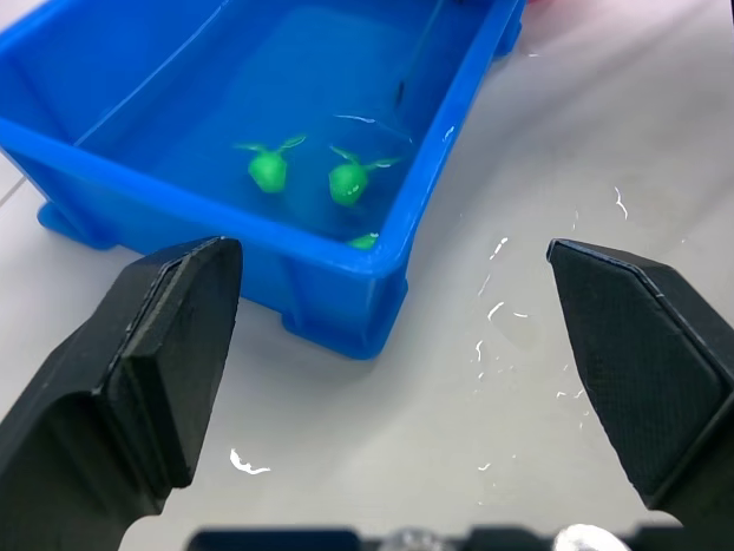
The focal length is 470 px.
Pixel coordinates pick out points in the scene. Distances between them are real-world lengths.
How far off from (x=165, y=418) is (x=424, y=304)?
18.2cm

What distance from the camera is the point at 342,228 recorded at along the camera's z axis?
0.24m

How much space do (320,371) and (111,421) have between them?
0.16m

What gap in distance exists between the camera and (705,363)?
0.187 ft

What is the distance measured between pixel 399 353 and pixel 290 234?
91 millimetres

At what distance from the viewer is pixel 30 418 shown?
51 millimetres

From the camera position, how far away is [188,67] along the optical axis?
0.905 feet

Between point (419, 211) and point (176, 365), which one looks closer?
point (176, 365)

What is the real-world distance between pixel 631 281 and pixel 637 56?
36.3cm

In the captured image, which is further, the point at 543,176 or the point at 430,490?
the point at 543,176

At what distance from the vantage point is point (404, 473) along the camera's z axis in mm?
195

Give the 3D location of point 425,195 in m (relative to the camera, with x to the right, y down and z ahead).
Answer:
(0.022, -0.030, 0.175)

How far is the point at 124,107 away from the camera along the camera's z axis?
0.25 metres

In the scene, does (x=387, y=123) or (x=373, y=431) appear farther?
(x=387, y=123)

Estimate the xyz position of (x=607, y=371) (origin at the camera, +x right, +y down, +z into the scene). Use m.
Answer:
(0.041, 0.016, 0.077)

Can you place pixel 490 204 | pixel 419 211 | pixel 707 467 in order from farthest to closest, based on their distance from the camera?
pixel 490 204
pixel 419 211
pixel 707 467

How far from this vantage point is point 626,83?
0.33 metres

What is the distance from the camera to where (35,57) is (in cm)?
20.3

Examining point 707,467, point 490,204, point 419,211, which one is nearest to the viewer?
point 707,467

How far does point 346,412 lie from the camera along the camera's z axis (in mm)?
206

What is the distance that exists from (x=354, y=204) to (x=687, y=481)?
199 millimetres

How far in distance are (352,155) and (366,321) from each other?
104 mm

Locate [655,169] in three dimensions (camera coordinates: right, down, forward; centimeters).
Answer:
(18.0, -6.6, 28.4)
